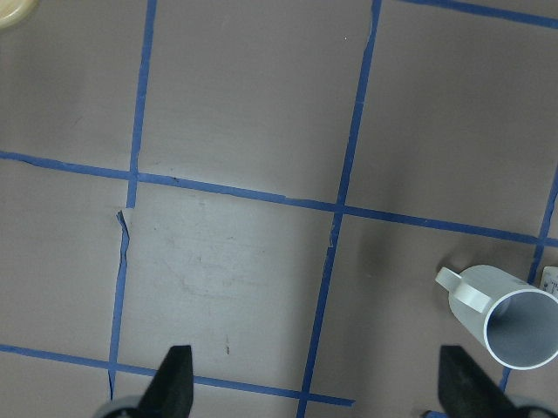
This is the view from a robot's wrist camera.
* **gripper lateral delta to the cup located at (510, 315):** right: 249 millimeters
